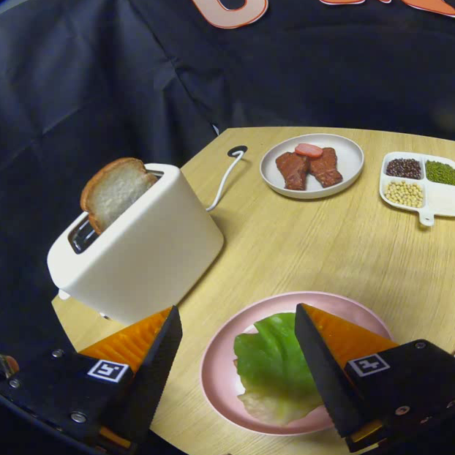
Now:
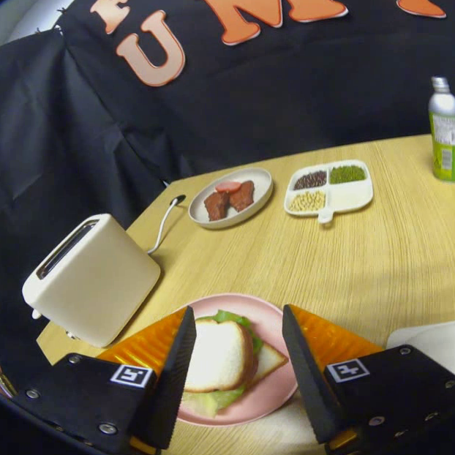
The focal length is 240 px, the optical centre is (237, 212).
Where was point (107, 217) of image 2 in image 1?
[174, 172]
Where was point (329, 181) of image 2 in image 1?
[426, 175]
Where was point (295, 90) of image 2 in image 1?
[392, 64]
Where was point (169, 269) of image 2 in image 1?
[233, 238]
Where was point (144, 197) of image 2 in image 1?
[190, 137]
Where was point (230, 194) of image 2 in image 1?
[311, 160]
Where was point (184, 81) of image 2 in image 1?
[261, 28]
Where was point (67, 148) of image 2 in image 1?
[111, 83]
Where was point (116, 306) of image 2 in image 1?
[168, 284]
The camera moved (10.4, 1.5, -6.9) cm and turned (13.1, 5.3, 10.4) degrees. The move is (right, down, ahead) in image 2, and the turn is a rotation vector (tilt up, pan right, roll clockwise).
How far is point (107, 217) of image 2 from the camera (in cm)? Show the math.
Match in image 1: (174, 172)
Lens distortion: too large to triangulate
Estimated depth ~ 34.2 cm
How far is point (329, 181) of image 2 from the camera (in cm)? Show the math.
Match in image 1: (426, 175)
Lens distortion: too large to triangulate
Estimated depth ~ 41.9 cm
